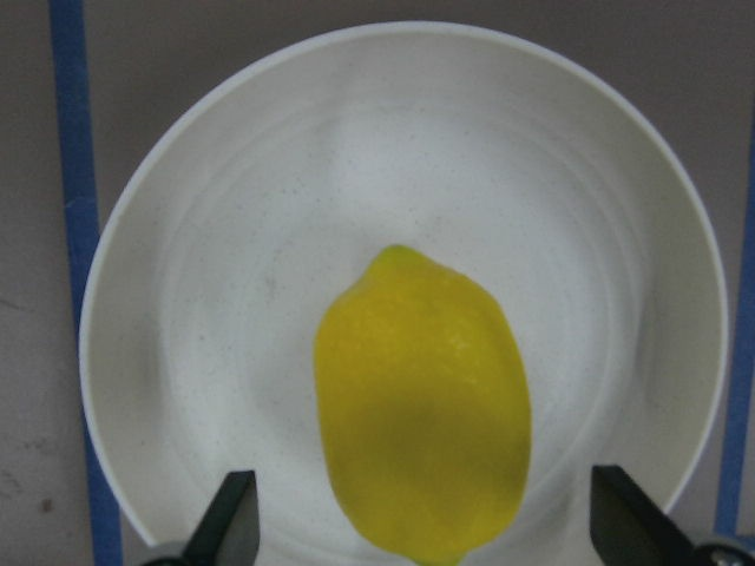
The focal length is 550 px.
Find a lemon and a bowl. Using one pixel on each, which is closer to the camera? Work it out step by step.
Lemon: pixel (422, 397), depth ≈ 13.1 cm
Bowl: pixel (454, 142), depth ≈ 17.8 cm
Comparison: 13.1 < 17.8
Closer: lemon
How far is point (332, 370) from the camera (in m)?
0.141
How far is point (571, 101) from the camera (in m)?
0.166
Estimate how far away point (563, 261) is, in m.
0.189
